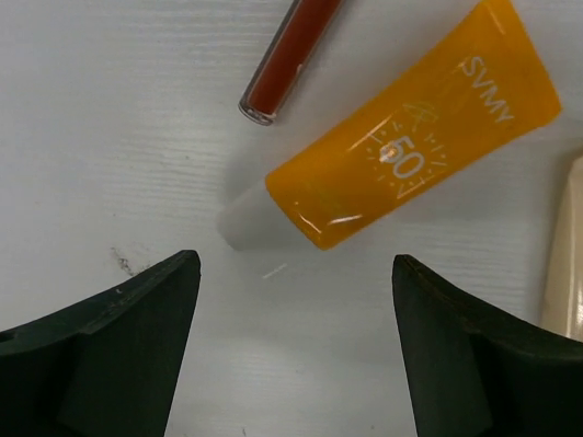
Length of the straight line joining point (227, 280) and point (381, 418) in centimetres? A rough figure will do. 12
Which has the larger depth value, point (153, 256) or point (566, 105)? point (153, 256)
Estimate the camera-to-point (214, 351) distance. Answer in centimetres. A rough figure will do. 21
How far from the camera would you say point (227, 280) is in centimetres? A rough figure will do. 19
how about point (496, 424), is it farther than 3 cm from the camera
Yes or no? yes
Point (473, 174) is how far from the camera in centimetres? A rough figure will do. 15
